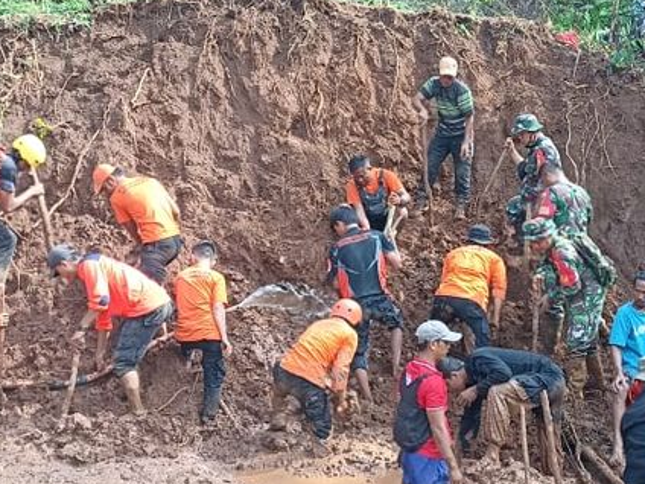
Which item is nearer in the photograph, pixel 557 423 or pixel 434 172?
pixel 557 423

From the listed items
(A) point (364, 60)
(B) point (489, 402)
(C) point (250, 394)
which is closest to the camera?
(B) point (489, 402)

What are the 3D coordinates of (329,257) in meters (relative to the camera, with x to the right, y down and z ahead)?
(0.07, 0.14, 10.14)

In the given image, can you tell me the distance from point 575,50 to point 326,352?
15.9ft

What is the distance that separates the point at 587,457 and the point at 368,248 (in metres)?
2.40

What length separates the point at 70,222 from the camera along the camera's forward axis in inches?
412

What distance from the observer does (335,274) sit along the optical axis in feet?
31.9

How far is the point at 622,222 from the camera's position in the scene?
1122 centimetres

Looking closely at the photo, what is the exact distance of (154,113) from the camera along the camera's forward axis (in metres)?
11.1

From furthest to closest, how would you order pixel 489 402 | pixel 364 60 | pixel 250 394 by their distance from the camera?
pixel 364 60 > pixel 250 394 > pixel 489 402

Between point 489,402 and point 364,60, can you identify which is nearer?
point 489,402

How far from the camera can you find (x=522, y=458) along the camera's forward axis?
815cm

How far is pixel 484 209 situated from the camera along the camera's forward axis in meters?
11.2

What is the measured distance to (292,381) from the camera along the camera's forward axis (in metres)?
8.71

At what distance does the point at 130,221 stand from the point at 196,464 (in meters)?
2.27

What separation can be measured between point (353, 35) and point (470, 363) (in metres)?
4.40

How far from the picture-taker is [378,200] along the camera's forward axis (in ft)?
34.7

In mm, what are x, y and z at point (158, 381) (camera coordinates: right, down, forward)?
(-1266, 1098, 9557)

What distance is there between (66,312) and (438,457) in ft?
12.0

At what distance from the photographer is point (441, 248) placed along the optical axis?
1082 centimetres

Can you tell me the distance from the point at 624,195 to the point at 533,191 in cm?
152

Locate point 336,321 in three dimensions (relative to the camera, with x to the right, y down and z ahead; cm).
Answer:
(11, 58, 869)
